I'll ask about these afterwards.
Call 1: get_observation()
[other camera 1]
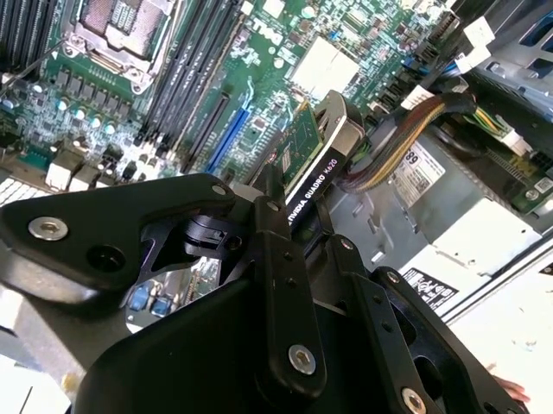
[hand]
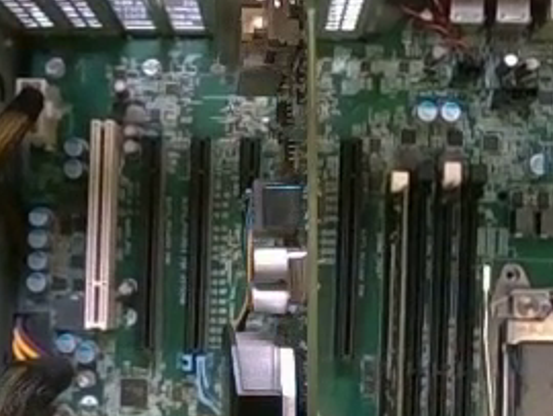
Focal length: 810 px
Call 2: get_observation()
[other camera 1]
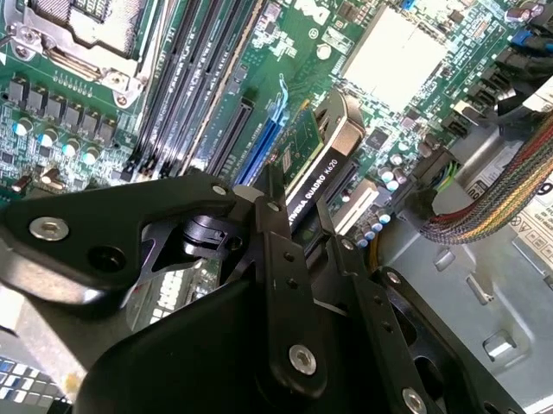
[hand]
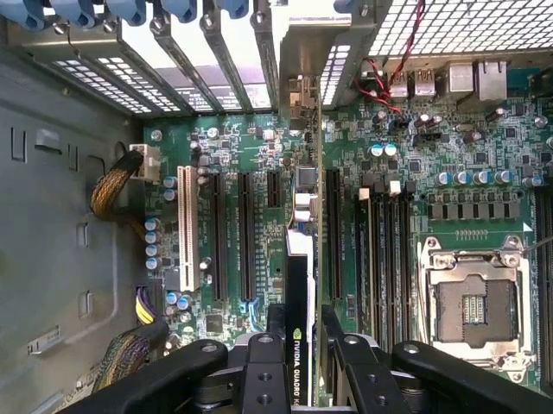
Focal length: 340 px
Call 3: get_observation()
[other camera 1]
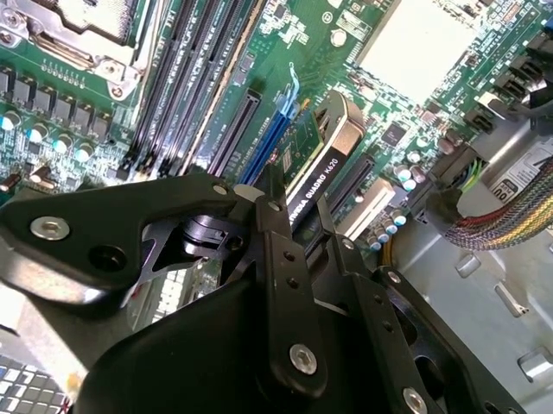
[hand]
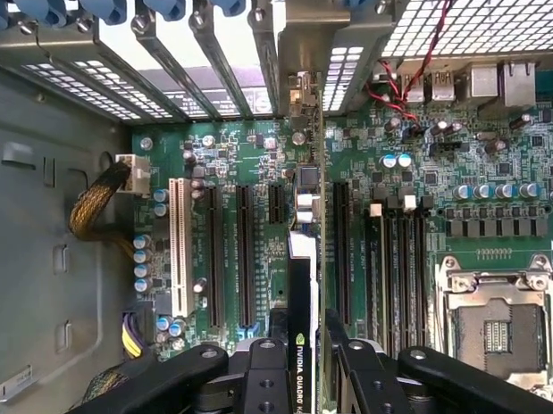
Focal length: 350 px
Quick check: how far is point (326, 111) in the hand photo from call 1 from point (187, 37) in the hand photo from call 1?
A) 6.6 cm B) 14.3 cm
A
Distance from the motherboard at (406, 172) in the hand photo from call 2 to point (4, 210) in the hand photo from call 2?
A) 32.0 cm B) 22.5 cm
B
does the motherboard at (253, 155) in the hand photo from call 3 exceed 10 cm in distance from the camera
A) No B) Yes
B
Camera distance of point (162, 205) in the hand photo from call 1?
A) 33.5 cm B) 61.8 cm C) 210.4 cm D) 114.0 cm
A
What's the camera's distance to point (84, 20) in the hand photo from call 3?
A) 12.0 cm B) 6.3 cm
A
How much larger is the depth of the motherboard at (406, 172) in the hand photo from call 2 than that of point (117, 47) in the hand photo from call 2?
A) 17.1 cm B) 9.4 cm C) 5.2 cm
B
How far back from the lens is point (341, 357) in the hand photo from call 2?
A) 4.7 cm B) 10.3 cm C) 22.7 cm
B
